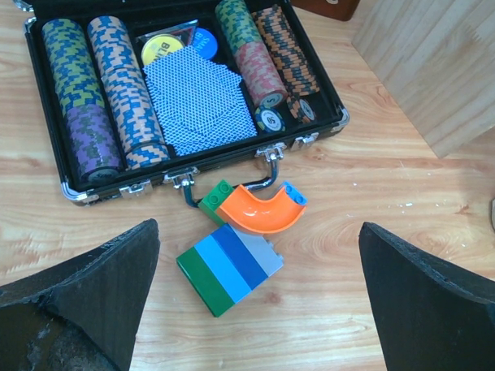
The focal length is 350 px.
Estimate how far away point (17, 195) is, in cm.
33.1
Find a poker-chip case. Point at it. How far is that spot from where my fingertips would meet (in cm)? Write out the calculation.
Where the fingertips would meet: pixel (259, 229), depth: about 14.9 cm
Poker-chip case: pixel (151, 10), depth: about 39.8 cm
Ahead = object depth - fingertip depth = 39.8 - 14.9 = 24.9 cm
Right of the fingertips: about -12.5 cm
Down from the fingertips: about -22.1 cm
Distance = sqrt(ahead^2 + right^2 + down^2) = sqrt(24.9^2 + (-12.5)^2 + (-22.1)^2) = 35.6 cm
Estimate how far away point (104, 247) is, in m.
0.110
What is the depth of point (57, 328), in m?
0.073
